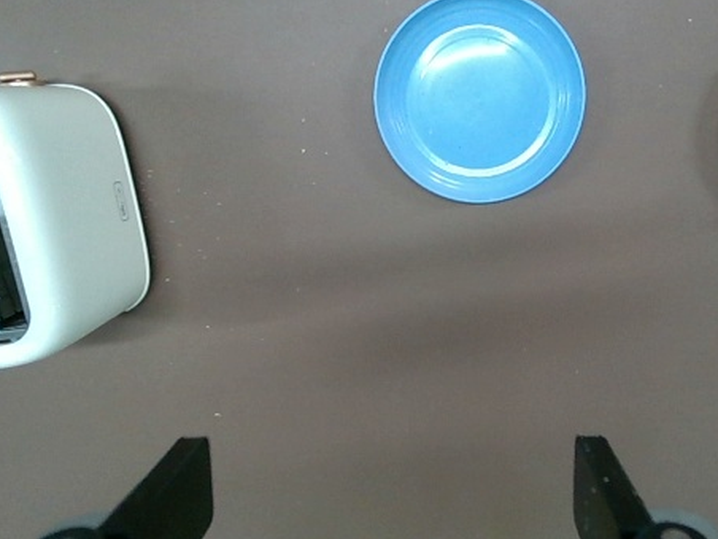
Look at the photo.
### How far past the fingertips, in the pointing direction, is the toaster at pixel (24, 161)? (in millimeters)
In the pointing direction, the distance still to close between the jaws and the toaster at pixel (24, 161) is 307 millimeters.

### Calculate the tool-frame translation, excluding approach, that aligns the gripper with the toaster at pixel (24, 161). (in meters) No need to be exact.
Aligning the claw with the toaster at pixel (24, 161) in the end effector's frame takes 0.30 meters to the left and 0.08 meters up.

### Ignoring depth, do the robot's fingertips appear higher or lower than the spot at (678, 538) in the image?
The robot's fingertips are higher in the image.

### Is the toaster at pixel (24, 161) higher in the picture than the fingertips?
Yes.

